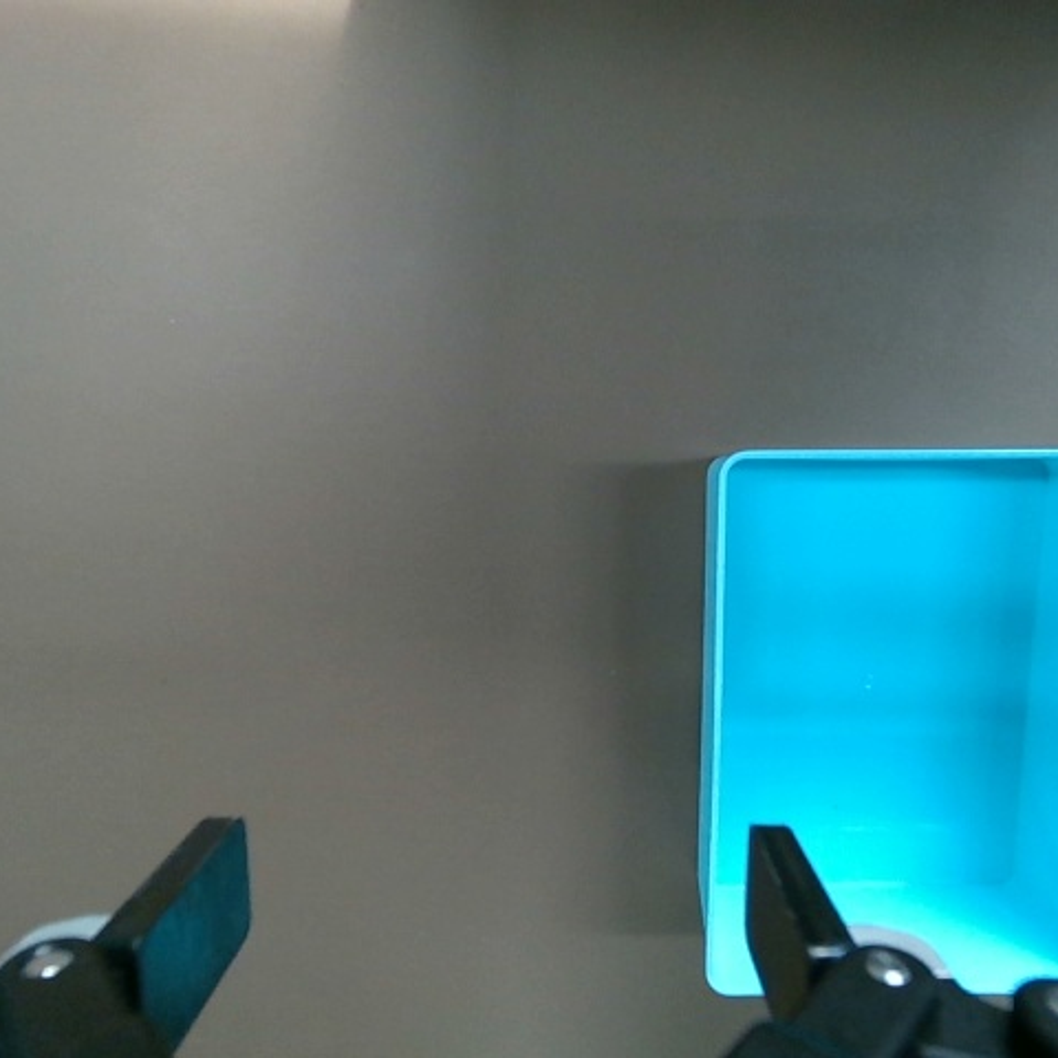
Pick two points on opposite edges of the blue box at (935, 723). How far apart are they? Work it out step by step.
True span ≈ 32.5 cm
Endpoints: (935, 452), (935, 957)
Span in pixels = 957 - 452 = 505 px
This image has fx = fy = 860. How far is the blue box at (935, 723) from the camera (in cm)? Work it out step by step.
Distance = focal length × true span / span in pixels = 860 × 32.5 / 505 = 55.3 cm
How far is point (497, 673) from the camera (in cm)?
57.2
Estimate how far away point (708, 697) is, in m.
0.523
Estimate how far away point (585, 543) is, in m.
0.559
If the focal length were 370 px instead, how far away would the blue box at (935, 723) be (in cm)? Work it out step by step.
Distance = focal length × true span / span in pixels = 370 × 32.5 / 505 = 23.8 cm
